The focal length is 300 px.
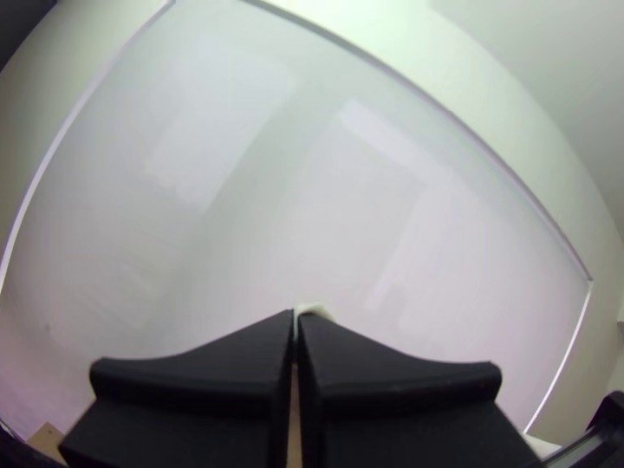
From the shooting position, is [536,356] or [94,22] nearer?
[94,22]

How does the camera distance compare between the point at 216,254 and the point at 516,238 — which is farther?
the point at 516,238

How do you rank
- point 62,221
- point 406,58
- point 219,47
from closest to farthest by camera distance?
point 62,221
point 219,47
point 406,58

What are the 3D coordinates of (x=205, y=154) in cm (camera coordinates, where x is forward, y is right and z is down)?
(63.3, -23.9, -18.2)

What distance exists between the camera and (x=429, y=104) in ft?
2.46

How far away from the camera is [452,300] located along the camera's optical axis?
71.8 centimetres

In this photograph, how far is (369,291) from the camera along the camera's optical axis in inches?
26.75

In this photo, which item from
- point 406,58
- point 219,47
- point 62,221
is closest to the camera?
point 62,221

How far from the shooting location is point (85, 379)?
0.53 m

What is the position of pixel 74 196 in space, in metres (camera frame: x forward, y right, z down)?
(0.564, -0.582, -0.098)

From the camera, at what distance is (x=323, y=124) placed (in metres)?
0.69

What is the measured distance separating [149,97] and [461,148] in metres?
0.85

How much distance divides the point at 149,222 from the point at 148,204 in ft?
0.13

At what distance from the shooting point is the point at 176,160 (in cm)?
62.0

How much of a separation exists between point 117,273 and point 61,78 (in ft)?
2.10

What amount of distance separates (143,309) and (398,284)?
598 mm

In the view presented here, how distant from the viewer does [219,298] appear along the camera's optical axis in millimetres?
617

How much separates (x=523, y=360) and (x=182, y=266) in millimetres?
1085

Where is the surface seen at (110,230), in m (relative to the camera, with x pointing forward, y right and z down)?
(0.579, -0.464, -0.009)

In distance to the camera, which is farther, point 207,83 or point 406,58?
point 406,58

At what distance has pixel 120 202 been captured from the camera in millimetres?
589

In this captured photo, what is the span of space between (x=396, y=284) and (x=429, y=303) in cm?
11.1

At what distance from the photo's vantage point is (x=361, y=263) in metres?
0.68
